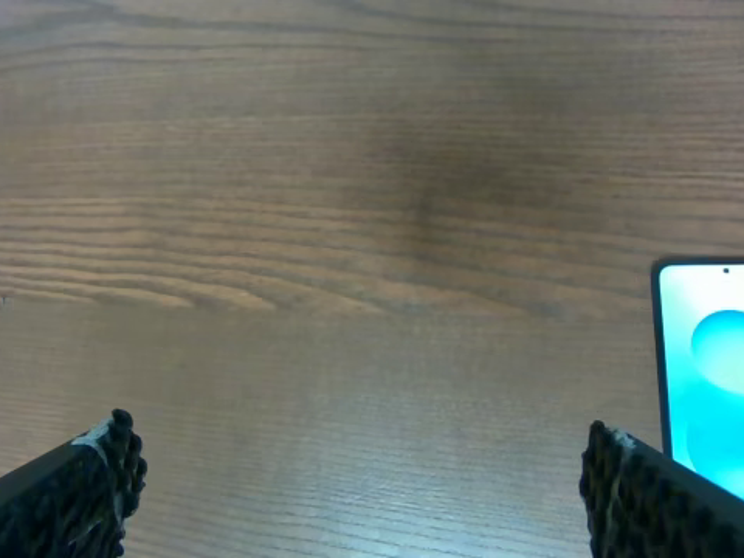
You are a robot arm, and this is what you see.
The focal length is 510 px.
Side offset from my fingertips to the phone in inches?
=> right 8.0 inches
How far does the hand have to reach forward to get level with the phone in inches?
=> about 5.4 inches
